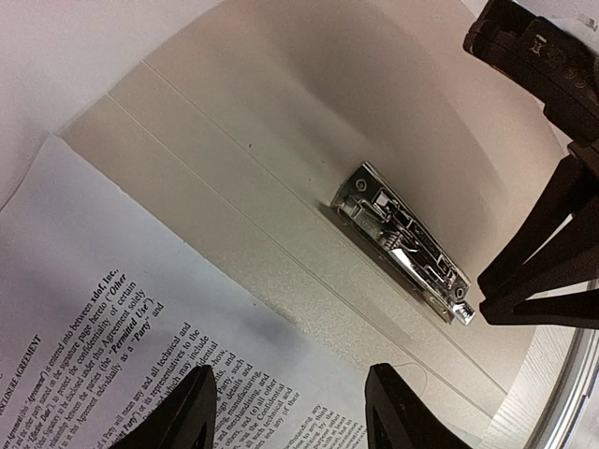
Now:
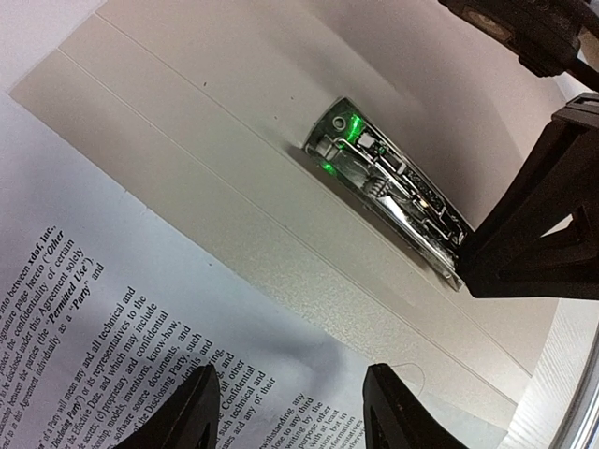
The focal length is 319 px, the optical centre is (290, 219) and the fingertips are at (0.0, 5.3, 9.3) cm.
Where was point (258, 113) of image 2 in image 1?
[295, 174]
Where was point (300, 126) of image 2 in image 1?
[329, 187]
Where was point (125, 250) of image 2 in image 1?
[181, 292]
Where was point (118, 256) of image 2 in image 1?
[177, 297]
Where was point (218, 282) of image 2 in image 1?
[257, 319]
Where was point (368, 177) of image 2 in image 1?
[382, 231]
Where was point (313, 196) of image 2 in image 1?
[334, 247]
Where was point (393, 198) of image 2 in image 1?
[403, 250]
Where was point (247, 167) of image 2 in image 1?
[282, 223]
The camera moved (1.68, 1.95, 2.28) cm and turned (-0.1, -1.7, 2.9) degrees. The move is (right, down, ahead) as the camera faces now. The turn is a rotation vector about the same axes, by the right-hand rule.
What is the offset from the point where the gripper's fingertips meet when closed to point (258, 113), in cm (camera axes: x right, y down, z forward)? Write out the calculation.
In image 1: (295, 174)
Lens distortion: small
With the camera's turn undone = (295, 174) rotated by (0.1, 1.7, -2.9) degrees = (302, 173)
Disparity in y = 173 - 113 = 60 px
Pixels from centre = 173 - 219 = -46 px
Depth = (focal length * move down - pixels from centre * move ahead) / disparity = (319 * 1.95 - (-46) * 2.28) / 60 = (622.05 - (-104.88)) / 60 = 726.93 / 60 = 12.1 cm
Right of the camera: about -1.2 cm
Down from the camera: about -4.2 cm
Offset = (right, down, depth) - fingertips = (-1.2, -4.2, 12.1) - (0.0, 5.3, 9.3) = (-1.2, -9.5, 2.8) cm
Between the fingers? no
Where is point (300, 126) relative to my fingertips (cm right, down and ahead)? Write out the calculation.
In image 1: (329, 187)
Lens distortion: small
With the camera's turn undone = (329, 187) rotated by (0.1, 1.7, -2.9) degrees = (337, 184)
Disparity in y = 184 - 126 = 58 px
Pixels from centre = 184 - 219 = -35 px
Depth = (focal length * move down - pixels from centre * move ahead) / disparity = (319 * 1.95 - (-35) * 2.28) / 58 = (622.05 - (-79.8)) / 58 = 701.85 / 58 = 12.1 cm
Right of the camera = (x - centre x) * depth / focal length = (300 - 290) * 12.1 / 319 = 0.4 cm
Down from the camera = (y - centre y) * depth / focal length = (126 - 219) * 12.1 / 319 = -3.5 cm
Offset = (right, down, depth) - fingertips = (0.4, -3.5, 12.1) - (0.0, 5.3, 9.3) = (0.4, -8.8, 2.8) cm
Between the fingers? no
